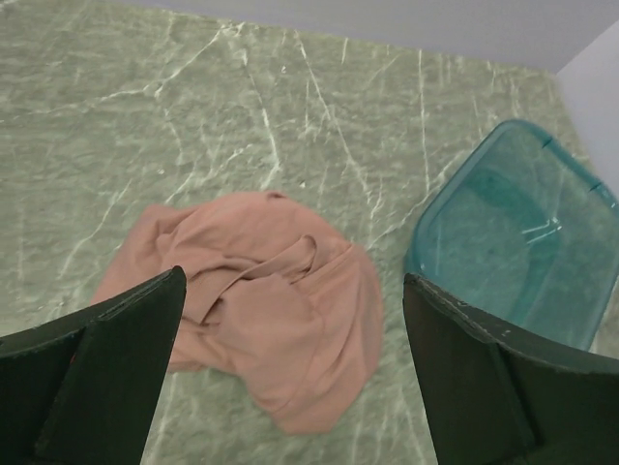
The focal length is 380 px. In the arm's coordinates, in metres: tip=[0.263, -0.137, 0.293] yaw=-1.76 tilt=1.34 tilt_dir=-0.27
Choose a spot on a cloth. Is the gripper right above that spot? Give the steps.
Cloth: pixel (282, 312)
Going straight down, the gripper lands at: (221, 358)
Gap right in the picture ~ 0.049 m
Gap up in the picture ~ 0.041 m
Picture right, in the arm's axes = (cos(yaw), sin(yaw)) = (cos(-1.76), sin(-1.76)) = (-0.188, -0.982)
Picture up, in the arm's axes = (-sin(yaw), cos(yaw)) = (0.982, -0.188)
Move = gap right * picture right + gap up * picture up = 0.049 * (-0.188, -0.982) + 0.041 * (0.982, -0.188) = (0.031, -0.056) m
Goal = tip + move = (0.263, -0.137) + (0.031, -0.056) = (0.294, -0.193) m
Length of the move = sqrt(0.031**2 + (-0.056)**2) = 0.064 m
Lined up (within 0.02 m)? 0.064 >= 0.02, so no
